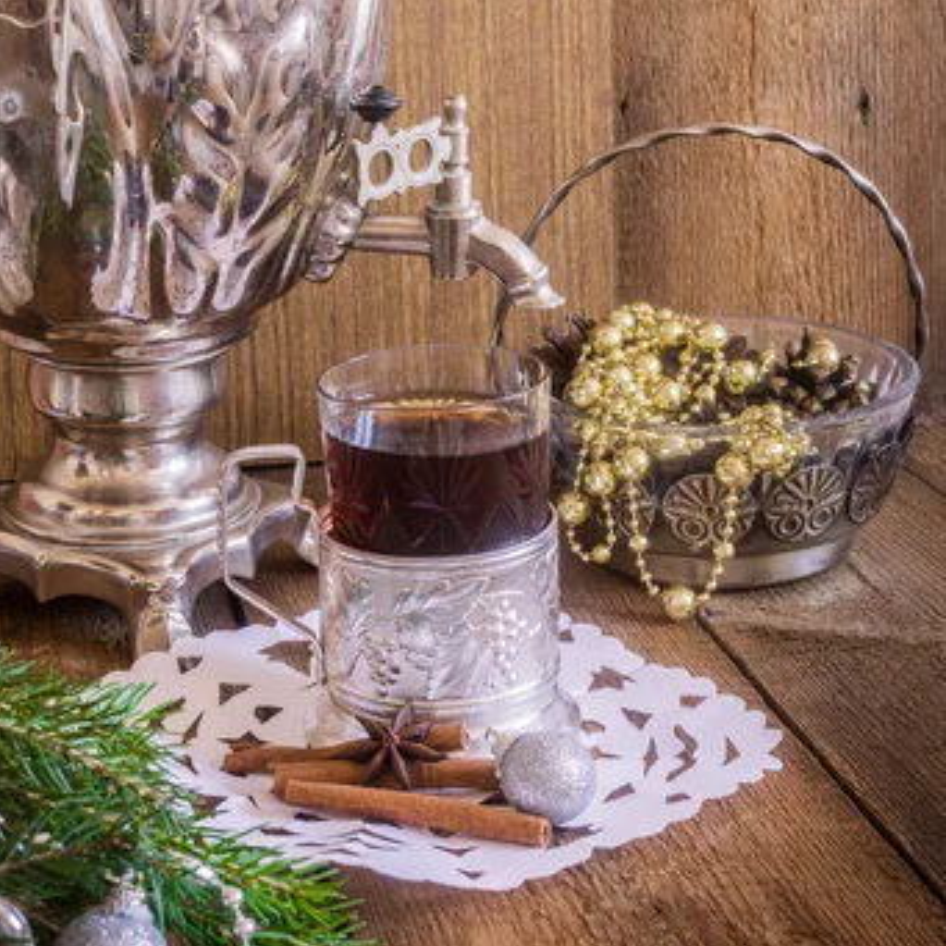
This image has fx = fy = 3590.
the white paper doily at pixel <597, 669> distance from viewpoint:
114.7 cm
the silver basket at pixel <836, 453> distance from viewpoint:
118.9 cm
the cinnamon stick at pixel <423, 811> distance from viewpoint:
104.7 cm
the metal tea glass holder at pixel <425, 608> distance from viewpoint:
108.0 cm
the beaded garland at pixel <645, 420> distance from viewpoint:
118.8 cm
the glass of tea at pixel <428, 542> distance from viewpoint:
108.0 cm
the beaded garland at pixel <645, 420> ↔ the white paper doily at pixel <597, 669> distance:
9.0 cm
